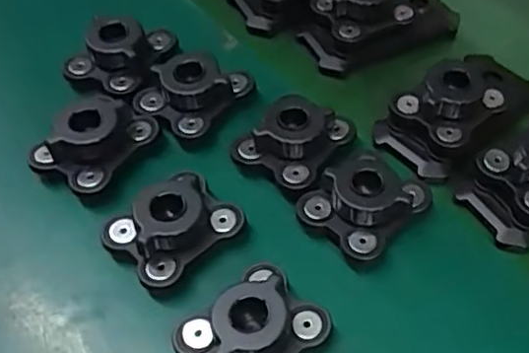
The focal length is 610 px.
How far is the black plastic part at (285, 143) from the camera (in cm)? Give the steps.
Edges: (335, 112), (272, 180)
Actual size: about 5.0 cm
Apparent size = sqrt((335 - 272)^2 + (180 - 112)^2) = 93 px
Distance from the camera = focal length * actual size / apparent size = 610 * 5.0 / 93 = 32.8 cm
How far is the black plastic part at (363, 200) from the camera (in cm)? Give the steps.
Edges: (420, 181), (348, 261)
Actual size: about 5.5 cm
Apparent size = sqrt((420 - 348)^2 + (261 - 181)^2) = 108 px
Distance from the camera = focal length * actual size / apparent size = 610 * 5.5 / 108 = 31.1 cm
